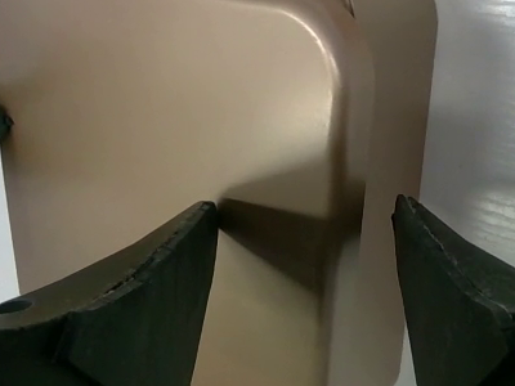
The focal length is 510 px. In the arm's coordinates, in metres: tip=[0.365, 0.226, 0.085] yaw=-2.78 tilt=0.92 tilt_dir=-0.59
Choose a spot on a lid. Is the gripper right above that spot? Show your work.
Lid: at (168, 90)
Where the gripper would land: (305, 211)
Offset right in the picture ≈ -0.035 m
Offset up in the picture ≈ 0.035 m
Picture right, in the arm's axes = (cos(yaw), sin(yaw)) = (cos(-2.78), sin(-2.78)) = (-0.935, -0.354)
Picture up, in the arm's axes = (-sin(yaw), cos(yaw)) = (0.354, -0.935)
Move = offset right · picture right + offset up · picture up = -0.035 · (-0.935, -0.354) + 0.035 · (0.354, -0.935) = (0.045, -0.020) m
New position = tip + move = (0.365, 0.226) + (0.045, -0.020) = (0.410, 0.206) m
Distance to move = √(0.045² + (-0.020)²) = 0.049 m
Lined up (within 0.02 m)? 0.049 ≥ 0.02, so no
